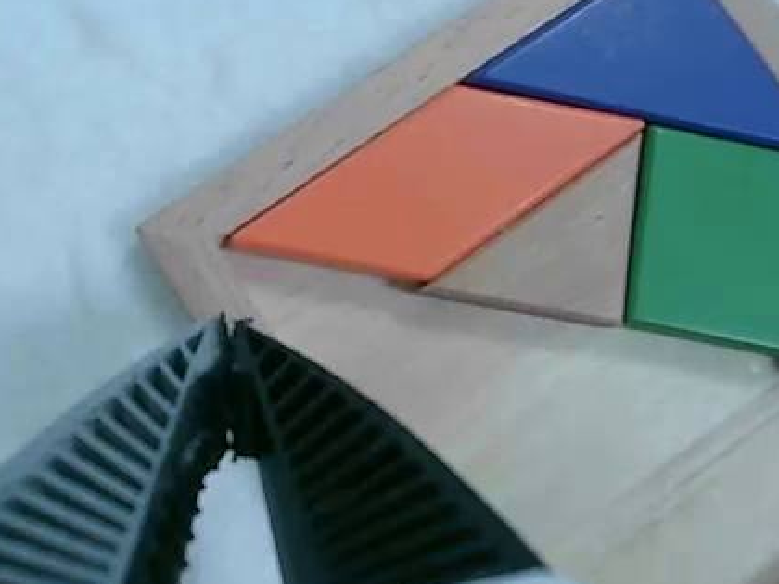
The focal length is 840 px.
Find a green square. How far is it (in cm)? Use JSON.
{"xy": [733, 238], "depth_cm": 14.3}
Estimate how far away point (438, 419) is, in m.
0.14
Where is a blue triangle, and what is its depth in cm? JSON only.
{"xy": [651, 49], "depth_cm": 14.9}
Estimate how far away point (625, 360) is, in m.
0.15
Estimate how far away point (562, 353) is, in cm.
14.7
